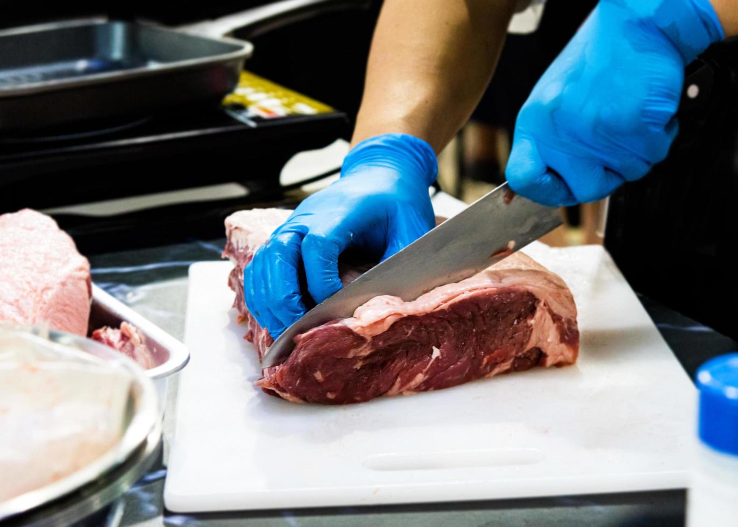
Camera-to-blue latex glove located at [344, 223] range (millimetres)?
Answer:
883 mm
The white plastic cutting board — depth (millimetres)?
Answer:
822 mm
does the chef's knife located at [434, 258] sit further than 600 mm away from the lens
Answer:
yep
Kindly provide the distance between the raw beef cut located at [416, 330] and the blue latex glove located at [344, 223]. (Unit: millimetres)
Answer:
93 mm
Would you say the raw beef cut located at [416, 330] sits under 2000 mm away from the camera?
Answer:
yep
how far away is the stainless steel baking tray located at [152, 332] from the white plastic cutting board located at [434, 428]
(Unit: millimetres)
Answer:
199 mm
